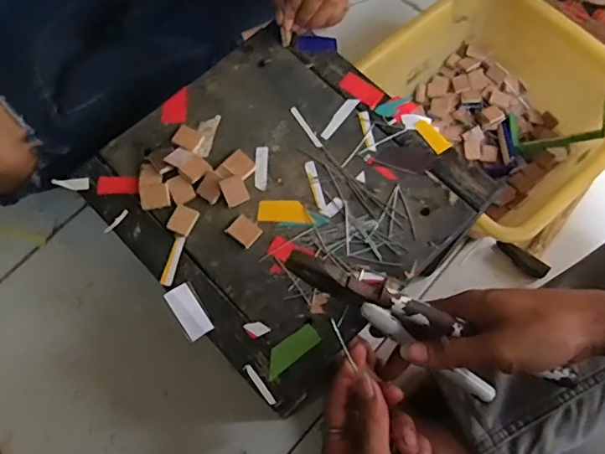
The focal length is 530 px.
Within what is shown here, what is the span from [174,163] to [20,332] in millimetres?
342

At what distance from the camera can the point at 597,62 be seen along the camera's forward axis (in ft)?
2.02

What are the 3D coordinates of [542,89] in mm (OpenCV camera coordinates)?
(312, -179, 690)

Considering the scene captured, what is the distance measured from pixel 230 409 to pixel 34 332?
0.26 m

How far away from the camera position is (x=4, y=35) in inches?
20.38

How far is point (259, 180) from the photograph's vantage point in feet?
1.55

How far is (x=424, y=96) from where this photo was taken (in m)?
0.71

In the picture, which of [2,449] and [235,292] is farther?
[2,449]

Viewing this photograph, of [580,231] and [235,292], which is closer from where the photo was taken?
[235,292]

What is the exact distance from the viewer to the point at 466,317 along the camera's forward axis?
15.50 inches

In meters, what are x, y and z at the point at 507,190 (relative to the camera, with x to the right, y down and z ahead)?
(0.259, -0.046, 0.671)

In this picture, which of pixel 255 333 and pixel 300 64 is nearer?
pixel 255 333

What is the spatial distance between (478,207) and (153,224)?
283 millimetres

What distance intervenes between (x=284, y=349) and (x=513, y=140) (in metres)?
0.45

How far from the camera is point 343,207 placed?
463mm

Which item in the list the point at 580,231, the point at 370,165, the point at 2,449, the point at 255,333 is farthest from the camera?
the point at 580,231

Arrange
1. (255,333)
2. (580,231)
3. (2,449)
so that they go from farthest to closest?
(580,231), (2,449), (255,333)

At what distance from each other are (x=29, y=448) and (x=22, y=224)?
280 millimetres

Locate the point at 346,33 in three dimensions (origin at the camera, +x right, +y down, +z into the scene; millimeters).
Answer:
(63, -276, 756)

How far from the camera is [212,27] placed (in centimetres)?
72.6

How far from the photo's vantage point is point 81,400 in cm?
60.8

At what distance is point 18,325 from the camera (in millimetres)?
648

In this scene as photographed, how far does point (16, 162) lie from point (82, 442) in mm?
310
